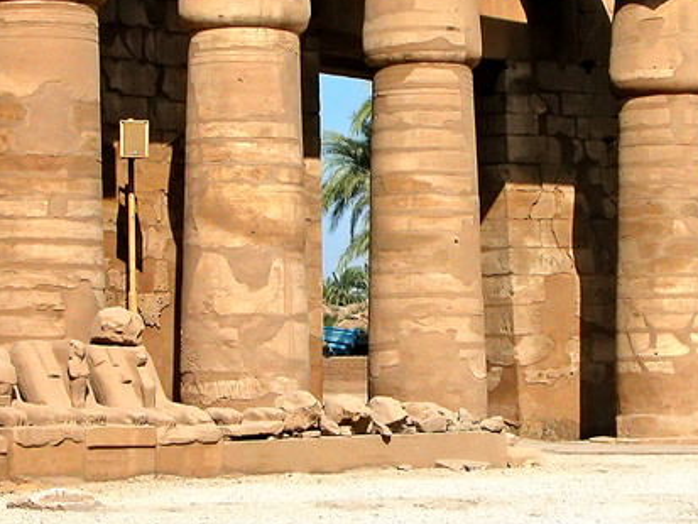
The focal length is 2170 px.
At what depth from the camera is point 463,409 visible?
17.5 meters

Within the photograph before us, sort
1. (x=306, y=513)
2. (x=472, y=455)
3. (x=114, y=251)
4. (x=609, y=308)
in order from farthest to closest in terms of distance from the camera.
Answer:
(x=609, y=308), (x=114, y=251), (x=472, y=455), (x=306, y=513)

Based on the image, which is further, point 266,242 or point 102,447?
point 266,242

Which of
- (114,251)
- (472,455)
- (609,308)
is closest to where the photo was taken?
(472,455)

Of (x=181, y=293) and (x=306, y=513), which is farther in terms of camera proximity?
(x=181, y=293)

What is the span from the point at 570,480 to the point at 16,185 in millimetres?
4585

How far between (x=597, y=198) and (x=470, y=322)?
5.68 m

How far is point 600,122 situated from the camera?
23.7 meters

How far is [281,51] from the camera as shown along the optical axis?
1701cm

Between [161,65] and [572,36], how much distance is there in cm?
545

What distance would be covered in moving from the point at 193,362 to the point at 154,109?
3.64 m

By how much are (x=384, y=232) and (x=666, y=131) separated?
3.51m

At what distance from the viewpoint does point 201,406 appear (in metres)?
16.5

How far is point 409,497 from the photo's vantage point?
1220 centimetres

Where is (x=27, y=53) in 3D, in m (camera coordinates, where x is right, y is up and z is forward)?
(-2.32, 1.51, 15.67)

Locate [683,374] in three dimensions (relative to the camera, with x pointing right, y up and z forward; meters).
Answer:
(3.10, -1.04, 20.09)

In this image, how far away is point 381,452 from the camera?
1461 centimetres

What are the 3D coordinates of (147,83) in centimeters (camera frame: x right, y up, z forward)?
(-181, 161, 1954)

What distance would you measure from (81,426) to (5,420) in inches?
19.4

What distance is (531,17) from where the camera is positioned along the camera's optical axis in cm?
2287

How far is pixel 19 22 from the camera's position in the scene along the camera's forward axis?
51.6ft

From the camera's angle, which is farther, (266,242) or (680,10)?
(680,10)

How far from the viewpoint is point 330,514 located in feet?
36.6
